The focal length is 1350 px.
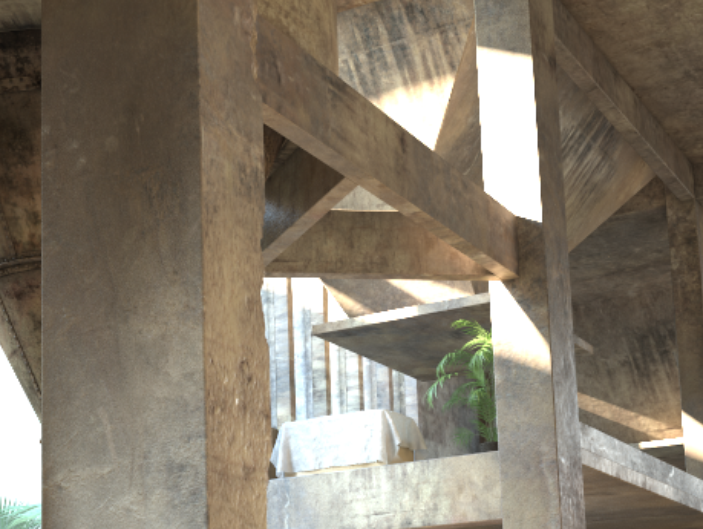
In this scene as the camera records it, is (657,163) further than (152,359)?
Yes

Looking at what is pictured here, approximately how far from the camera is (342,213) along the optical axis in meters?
13.6

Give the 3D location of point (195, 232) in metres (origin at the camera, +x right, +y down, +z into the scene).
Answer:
(-0.81, -0.16, 7.10)

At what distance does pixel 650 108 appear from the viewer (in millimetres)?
18987

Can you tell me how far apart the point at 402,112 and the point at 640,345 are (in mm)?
11338

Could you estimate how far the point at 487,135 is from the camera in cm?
1436

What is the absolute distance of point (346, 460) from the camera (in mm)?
15345

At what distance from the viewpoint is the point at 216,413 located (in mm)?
6854

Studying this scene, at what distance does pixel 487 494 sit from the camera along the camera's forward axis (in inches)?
539

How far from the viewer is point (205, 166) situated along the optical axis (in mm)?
7224

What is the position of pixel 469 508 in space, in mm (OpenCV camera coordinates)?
(1226, 2507, 13759)

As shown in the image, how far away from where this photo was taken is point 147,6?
7.65 m

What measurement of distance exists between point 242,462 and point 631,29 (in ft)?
37.0

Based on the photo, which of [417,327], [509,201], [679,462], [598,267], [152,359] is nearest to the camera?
[152,359]

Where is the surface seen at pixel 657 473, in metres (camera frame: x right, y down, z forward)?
(3.91, 2.64, 17.01)

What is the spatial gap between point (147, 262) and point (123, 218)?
1.05 ft

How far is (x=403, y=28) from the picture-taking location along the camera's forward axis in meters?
16.0

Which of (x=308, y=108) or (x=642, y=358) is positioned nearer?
(x=308, y=108)

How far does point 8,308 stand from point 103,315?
3.38m

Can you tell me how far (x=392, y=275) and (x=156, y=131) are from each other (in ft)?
20.8

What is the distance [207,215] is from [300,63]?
3.43m

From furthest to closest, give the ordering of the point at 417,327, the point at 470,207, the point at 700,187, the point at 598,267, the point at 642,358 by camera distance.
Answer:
the point at 642,358 > the point at 598,267 > the point at 700,187 > the point at 417,327 > the point at 470,207

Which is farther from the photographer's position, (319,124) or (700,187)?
(700,187)
